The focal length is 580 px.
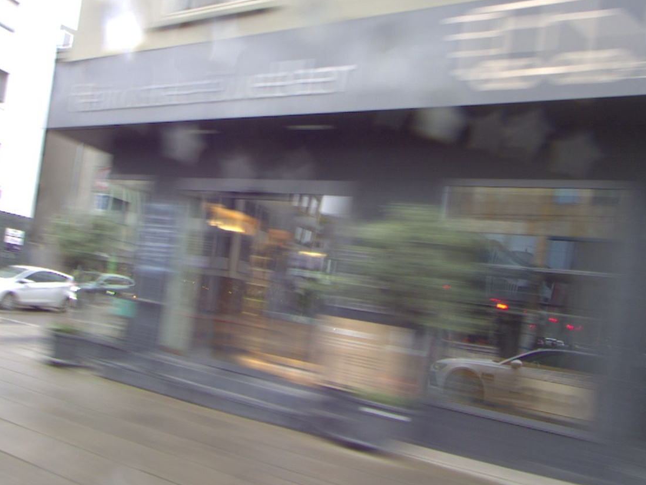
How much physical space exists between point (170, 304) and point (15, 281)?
12.1 meters

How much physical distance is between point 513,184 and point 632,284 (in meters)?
1.41

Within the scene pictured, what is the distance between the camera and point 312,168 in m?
7.41

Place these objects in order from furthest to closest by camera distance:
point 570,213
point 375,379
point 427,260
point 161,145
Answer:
1. point 570,213
2. point 161,145
3. point 375,379
4. point 427,260

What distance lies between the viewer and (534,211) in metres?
9.57

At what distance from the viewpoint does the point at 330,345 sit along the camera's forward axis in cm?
693

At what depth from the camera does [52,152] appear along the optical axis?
3153cm

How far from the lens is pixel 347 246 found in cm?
705

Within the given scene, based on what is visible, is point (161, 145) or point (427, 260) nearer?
point (427, 260)

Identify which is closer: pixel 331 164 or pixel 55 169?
pixel 331 164

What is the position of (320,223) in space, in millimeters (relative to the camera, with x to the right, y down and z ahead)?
(-101, -423, 13881)

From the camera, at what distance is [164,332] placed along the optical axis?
8063 mm

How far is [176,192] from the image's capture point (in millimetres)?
8355

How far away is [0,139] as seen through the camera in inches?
1019

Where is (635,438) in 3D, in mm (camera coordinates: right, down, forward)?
(2770, 1708, 5574)

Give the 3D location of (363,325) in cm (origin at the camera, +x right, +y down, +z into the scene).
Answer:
(45, 92, 681)

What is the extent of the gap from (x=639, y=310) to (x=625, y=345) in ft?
1.08

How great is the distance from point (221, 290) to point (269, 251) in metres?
1.93

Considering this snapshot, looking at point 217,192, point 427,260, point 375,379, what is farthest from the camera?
point 217,192

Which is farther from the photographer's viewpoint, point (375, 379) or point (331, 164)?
point (331, 164)

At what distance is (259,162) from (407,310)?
2744mm

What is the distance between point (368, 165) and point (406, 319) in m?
1.81

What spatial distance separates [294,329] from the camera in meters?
8.89
